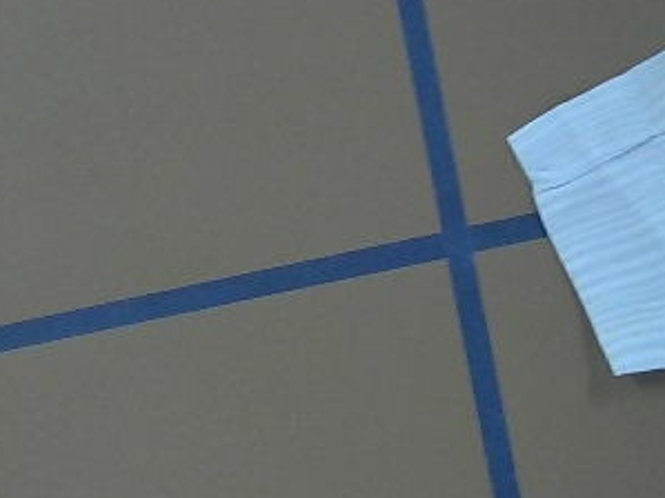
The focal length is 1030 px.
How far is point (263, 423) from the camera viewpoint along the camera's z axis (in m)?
0.387

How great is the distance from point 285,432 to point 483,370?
0.077 meters

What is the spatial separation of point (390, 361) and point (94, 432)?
115 millimetres

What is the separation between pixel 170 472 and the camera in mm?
391

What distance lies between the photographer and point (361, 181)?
1.269 feet

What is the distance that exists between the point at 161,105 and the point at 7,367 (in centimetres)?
11.5

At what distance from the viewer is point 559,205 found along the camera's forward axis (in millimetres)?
374

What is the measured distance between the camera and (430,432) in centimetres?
37.7

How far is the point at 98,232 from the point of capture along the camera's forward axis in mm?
401

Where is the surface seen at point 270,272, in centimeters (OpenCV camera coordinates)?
(-2.3, 0.9, 39.0)

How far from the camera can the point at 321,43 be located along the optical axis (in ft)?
1.287

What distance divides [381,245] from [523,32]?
0.314 feet

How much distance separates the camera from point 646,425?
0.365 metres

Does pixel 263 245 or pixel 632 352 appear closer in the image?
pixel 632 352

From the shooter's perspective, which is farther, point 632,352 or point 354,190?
point 354,190

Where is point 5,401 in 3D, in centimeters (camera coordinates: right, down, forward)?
(-12.3, 5.8, 40.3)

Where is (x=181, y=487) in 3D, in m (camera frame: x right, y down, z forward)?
(-0.056, 0.089, 0.390)

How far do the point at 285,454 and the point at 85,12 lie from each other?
186 millimetres

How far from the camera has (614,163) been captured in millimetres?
371

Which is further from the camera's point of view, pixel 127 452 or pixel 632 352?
pixel 127 452

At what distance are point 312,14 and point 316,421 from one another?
0.153 meters
